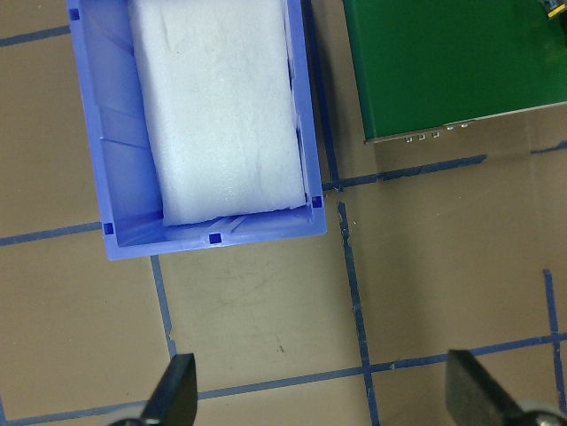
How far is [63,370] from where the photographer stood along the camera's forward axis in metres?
0.529

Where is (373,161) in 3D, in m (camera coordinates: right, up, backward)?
(0.106, 0.064, -0.500)

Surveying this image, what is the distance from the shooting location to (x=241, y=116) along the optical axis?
0.467 metres

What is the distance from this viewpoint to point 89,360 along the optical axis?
0.528 meters

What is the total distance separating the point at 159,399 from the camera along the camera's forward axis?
11.5 centimetres

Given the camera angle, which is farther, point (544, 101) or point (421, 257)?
point (421, 257)

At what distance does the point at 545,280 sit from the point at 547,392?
5.77 inches

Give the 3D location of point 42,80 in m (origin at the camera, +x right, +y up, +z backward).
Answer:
(-0.297, 0.163, -0.498)

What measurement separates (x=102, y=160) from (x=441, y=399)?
19.17 inches

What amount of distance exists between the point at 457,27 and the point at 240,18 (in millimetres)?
231

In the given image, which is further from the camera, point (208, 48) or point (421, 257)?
point (421, 257)

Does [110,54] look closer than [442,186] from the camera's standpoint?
Yes

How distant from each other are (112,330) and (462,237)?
0.456 m

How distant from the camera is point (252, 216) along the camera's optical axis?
47.5 cm

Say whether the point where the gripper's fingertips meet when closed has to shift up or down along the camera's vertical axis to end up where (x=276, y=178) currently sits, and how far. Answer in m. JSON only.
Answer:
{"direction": "up", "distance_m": 0.099}

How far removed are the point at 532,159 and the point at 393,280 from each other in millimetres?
222

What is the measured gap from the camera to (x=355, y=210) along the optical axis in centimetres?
50.5

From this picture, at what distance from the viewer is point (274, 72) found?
0.462 m

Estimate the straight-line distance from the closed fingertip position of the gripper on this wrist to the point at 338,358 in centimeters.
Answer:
38.6

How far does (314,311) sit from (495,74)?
33.4 centimetres

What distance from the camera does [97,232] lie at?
513mm

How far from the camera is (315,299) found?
51.5 centimetres

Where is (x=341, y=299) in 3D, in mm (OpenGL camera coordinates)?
(70, -106, -515)

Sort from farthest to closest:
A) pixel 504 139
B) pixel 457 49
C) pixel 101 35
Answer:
pixel 504 139 > pixel 457 49 > pixel 101 35

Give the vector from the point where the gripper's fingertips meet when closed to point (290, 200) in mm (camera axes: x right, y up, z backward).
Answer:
(-8, 74, -314)

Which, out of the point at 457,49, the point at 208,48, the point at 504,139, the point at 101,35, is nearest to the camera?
the point at 101,35

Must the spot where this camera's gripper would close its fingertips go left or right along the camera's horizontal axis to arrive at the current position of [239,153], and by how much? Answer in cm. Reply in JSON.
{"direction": "left", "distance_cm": 6.6}
